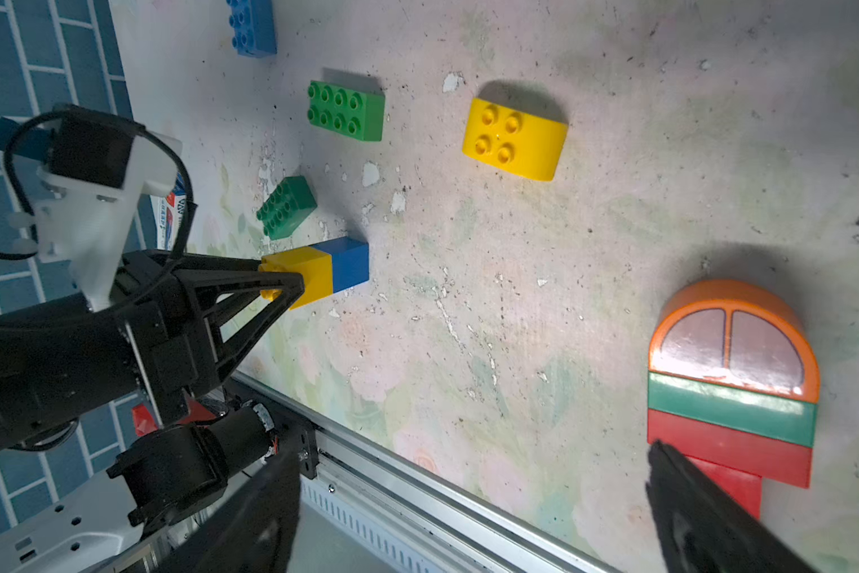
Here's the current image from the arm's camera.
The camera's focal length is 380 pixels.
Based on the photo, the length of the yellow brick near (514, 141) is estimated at 5.8 cm.
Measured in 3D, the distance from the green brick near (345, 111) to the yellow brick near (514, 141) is 14.3 cm.
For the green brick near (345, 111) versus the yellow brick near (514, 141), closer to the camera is the yellow brick.
